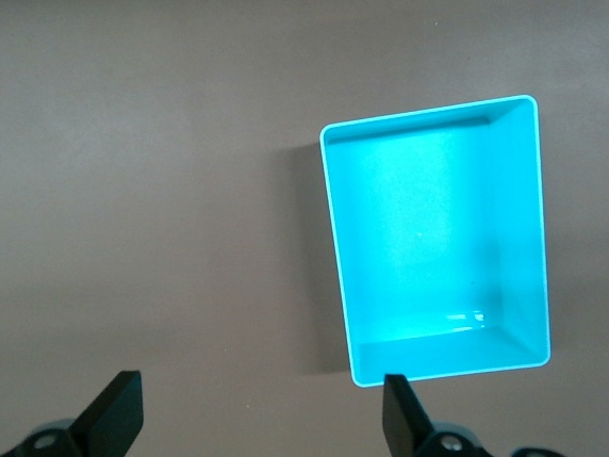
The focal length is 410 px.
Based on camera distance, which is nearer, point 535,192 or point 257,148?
point 535,192

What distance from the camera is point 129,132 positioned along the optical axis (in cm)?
57.0

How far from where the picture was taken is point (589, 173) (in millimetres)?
569

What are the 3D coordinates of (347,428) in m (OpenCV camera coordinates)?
(0.066, 0.307, 0.628)

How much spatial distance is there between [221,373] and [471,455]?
0.567m

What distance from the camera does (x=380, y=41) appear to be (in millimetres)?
549

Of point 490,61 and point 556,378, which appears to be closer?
point 490,61

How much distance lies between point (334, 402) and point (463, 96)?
476mm

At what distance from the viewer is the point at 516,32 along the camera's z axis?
1.789 ft

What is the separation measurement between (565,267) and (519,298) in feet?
0.331

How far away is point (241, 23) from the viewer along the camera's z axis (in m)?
0.548

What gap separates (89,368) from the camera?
62.0cm

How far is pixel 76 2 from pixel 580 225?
0.756 metres

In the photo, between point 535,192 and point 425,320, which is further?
point 425,320

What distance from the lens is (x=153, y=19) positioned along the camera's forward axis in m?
0.549

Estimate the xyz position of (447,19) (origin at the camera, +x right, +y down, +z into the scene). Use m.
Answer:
(0.188, -0.274, 0.544)

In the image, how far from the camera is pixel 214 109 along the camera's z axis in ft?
1.850

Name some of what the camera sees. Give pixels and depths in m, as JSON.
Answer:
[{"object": "bin", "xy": [451, 357], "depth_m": 0.537}]
